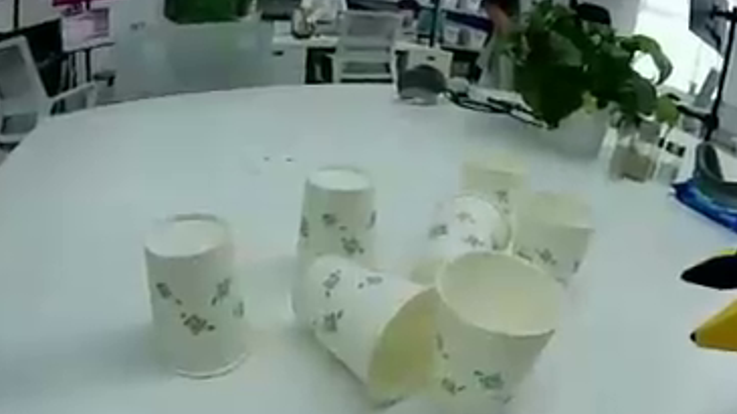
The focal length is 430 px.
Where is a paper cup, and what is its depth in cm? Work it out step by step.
Position in the image: (499, 303)
Edges: (436, 333), (549, 339)
Size in the image = √((549 - 436)² + (339 - 333)²) = 113 px
Real size ≈ 5.8 cm
Depth = focal length · real size / size in the image = 430 · 5.8 / 113 = 22.1 cm
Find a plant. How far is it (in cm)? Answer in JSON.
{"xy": [574, 61], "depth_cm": 66.3}
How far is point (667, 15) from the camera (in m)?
4.099
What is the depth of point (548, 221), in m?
0.316
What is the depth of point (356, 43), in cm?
277.3
